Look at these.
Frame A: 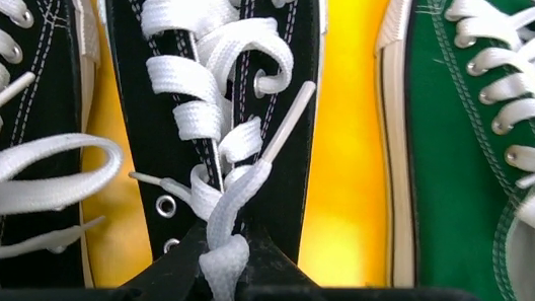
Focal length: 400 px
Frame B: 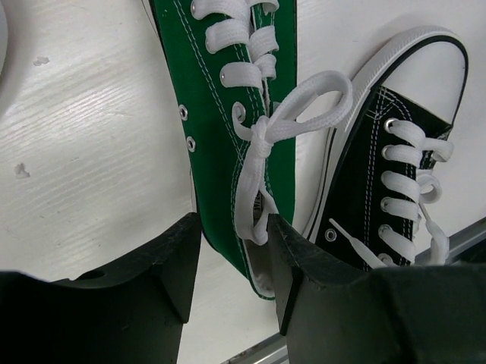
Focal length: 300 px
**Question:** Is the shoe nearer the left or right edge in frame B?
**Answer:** Right

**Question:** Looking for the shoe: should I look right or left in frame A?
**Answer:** Right

